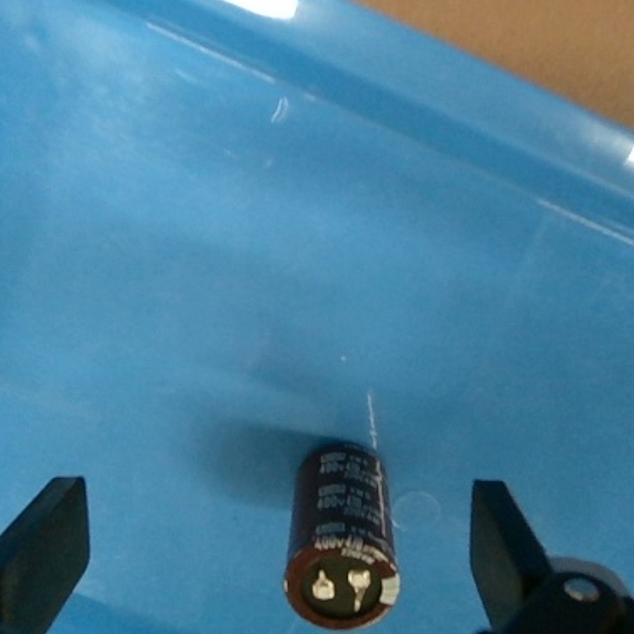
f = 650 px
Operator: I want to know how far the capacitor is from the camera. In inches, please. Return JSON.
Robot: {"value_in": 6.6}
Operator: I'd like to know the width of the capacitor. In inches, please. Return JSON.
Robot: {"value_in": 1.1}
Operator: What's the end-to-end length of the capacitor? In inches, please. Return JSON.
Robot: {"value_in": 2.1}
